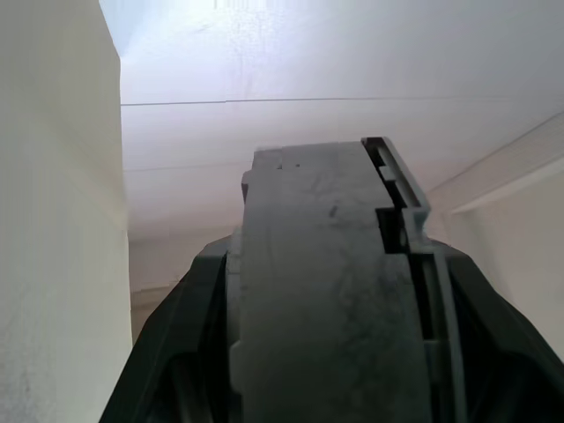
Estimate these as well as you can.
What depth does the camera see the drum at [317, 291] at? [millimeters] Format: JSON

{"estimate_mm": 66}

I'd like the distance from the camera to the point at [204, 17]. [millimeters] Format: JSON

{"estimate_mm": 690}

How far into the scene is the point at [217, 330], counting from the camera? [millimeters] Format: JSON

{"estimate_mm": 68}

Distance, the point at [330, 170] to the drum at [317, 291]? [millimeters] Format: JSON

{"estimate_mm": 34}

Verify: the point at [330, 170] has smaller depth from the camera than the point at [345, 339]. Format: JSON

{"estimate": false}

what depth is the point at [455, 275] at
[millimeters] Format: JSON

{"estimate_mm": 72}

